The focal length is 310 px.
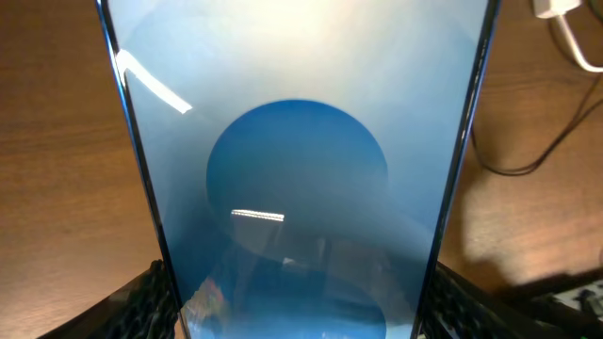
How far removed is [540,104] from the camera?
48.7 cm

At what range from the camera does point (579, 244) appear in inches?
20.11

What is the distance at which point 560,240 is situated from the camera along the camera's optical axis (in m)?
0.502

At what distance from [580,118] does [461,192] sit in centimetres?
25.8

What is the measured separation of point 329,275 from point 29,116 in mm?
419

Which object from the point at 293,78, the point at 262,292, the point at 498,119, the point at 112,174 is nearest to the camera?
the point at 293,78

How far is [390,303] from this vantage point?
9.4 cm

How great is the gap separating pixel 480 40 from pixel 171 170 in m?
0.080

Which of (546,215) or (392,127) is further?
(546,215)

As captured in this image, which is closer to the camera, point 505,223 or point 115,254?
point 115,254

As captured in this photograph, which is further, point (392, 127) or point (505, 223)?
point (505, 223)

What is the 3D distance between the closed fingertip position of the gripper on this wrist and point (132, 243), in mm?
344

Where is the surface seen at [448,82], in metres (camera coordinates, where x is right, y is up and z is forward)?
(0.034, 0.021, 0.071)

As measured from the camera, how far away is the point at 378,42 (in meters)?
0.068

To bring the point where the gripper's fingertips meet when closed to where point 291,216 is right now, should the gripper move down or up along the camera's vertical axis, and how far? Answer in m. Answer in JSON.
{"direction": "up", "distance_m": 0.021}

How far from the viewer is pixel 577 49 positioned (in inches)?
19.61

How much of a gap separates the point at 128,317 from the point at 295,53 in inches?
2.79

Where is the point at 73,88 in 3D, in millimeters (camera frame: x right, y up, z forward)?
(-267, 97, 355)

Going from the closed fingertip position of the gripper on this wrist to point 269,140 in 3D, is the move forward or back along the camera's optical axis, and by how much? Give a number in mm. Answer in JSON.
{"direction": "back", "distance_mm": 18}

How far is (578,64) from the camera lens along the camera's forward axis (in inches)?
19.66

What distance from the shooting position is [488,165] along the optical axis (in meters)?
0.469

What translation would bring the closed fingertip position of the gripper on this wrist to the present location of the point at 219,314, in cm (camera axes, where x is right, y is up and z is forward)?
(-2.6, -1.3, 0.2)

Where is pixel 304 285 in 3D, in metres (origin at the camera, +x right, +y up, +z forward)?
(0.001, -0.035, 0.092)

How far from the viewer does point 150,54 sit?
69 mm

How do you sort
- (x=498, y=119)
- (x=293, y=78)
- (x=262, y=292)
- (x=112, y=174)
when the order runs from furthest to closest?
1. (x=498, y=119)
2. (x=112, y=174)
3. (x=262, y=292)
4. (x=293, y=78)

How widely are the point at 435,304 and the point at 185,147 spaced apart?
80 millimetres
